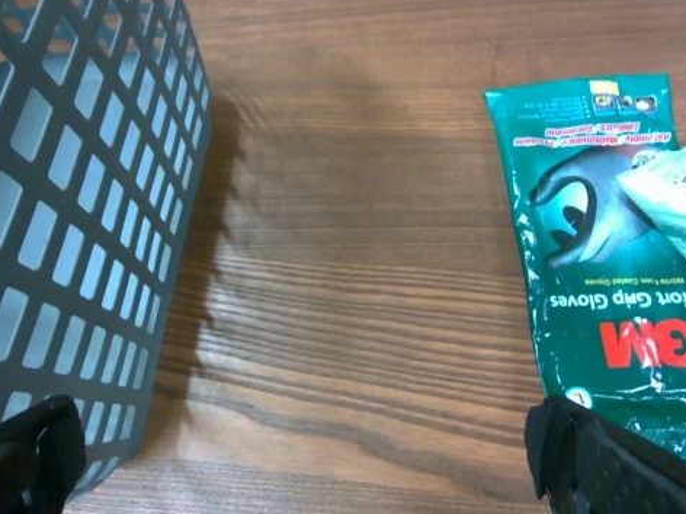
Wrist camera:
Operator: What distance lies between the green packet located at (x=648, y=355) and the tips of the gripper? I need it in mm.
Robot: The fingertips are 300 mm from the green packet located at (x=648, y=355).
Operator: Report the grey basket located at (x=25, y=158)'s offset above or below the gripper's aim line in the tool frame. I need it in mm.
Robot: In gripper coordinates, the vertical correction needed to align with the grey basket located at (x=25, y=158) is 26 mm up.
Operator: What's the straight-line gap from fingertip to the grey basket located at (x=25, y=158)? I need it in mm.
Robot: Around 153 mm, I'd say.
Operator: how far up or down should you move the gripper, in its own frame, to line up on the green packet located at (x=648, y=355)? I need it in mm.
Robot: The up/down offset of the green packet located at (x=648, y=355) from the tool axis, in gripper coordinates, is 119 mm down.
